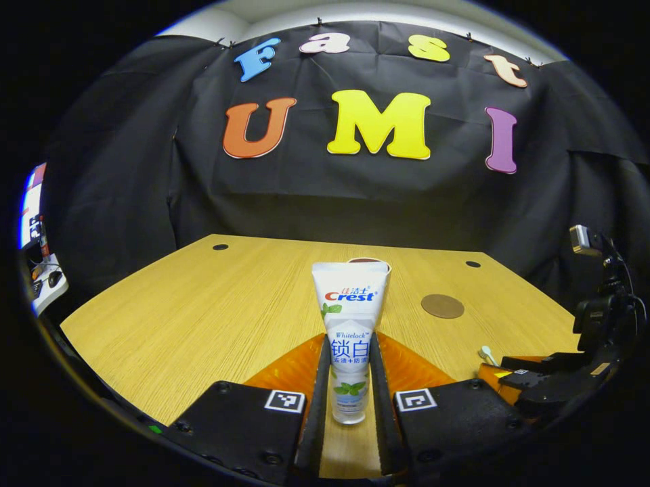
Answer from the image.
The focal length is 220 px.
Question: In this picture, how far from the camera is point (500,226)?
Answer: Roughly 58.8 centimeters from the viewpoint.

Question: how far is point (237,103) from point (400,297) in real life
Answer: Estimated: 89.6 centimeters.

Question: what is distance of point (409,121) to the camera
Answer: Depth: 54.6 centimeters.

